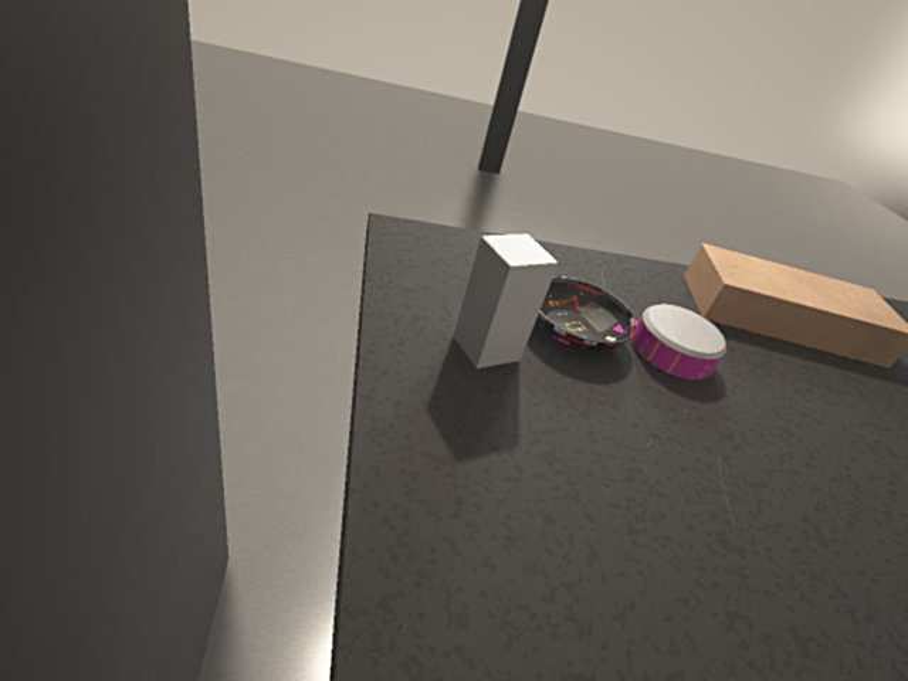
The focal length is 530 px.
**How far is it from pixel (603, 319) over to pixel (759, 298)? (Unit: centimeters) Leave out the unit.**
19.4

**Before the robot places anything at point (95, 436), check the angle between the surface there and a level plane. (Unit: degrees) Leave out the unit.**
90

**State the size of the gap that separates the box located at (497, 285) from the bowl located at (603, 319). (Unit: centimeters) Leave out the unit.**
3.3

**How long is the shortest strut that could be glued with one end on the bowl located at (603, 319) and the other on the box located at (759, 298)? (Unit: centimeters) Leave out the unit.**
13.5

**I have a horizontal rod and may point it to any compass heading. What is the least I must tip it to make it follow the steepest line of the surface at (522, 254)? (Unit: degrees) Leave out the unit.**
0

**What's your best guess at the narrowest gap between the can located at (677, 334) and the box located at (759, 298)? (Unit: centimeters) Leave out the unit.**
6.7

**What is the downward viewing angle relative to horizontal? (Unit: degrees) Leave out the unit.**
37

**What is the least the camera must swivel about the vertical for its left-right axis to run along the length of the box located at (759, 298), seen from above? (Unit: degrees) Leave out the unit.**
8

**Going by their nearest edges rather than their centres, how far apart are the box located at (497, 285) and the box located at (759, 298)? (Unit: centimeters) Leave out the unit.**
27.5

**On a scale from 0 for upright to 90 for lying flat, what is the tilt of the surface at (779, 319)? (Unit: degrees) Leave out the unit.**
0

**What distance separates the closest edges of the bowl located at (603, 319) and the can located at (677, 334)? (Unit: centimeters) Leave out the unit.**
0.8

